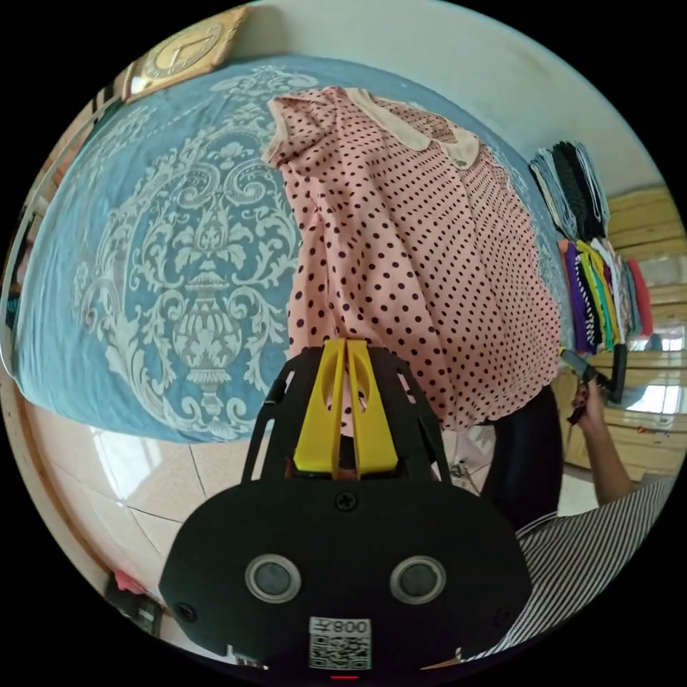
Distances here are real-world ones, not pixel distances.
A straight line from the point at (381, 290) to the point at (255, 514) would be 0.187 m long.
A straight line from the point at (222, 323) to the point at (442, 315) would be 0.221 m long.
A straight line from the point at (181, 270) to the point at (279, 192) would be 0.126 m long.
